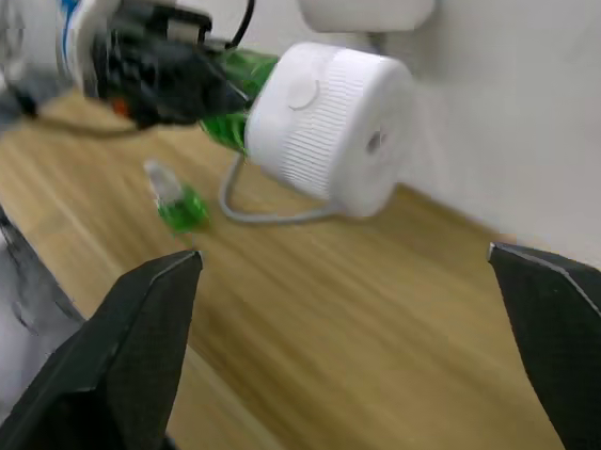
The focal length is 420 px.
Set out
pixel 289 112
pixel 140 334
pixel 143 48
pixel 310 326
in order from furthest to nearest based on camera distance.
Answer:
1. pixel 310 326
2. pixel 143 48
3. pixel 289 112
4. pixel 140 334

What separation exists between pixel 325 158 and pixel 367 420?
23.0 cm

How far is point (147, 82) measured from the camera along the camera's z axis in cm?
19.9

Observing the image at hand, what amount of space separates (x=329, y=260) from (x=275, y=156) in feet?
0.771

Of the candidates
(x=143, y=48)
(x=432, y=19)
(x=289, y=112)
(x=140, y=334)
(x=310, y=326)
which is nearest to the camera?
(x=140, y=334)

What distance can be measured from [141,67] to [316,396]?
0.256 metres

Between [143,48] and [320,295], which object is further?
[320,295]

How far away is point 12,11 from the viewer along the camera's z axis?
22.8 cm

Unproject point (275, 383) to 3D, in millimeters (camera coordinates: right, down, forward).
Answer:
(-20, 126, 335)

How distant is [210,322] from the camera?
380 millimetres

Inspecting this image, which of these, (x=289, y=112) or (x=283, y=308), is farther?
(x=283, y=308)

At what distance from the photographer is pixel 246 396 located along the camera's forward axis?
33.6cm

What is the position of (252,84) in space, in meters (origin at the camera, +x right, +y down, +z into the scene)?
(-0.020, -0.057, 0.170)

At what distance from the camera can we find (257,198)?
44.2 cm

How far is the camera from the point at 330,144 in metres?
0.145

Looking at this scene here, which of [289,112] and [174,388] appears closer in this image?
[174,388]

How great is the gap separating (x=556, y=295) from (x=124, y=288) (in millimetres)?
81

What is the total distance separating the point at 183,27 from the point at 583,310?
8.22 inches

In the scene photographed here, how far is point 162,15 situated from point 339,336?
0.259 m

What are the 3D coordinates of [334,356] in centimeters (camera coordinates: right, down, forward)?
(2.7, 10.5, 33.4)

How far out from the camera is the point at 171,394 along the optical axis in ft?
0.266

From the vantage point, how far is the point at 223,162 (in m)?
0.484

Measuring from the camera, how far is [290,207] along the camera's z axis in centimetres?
42.6
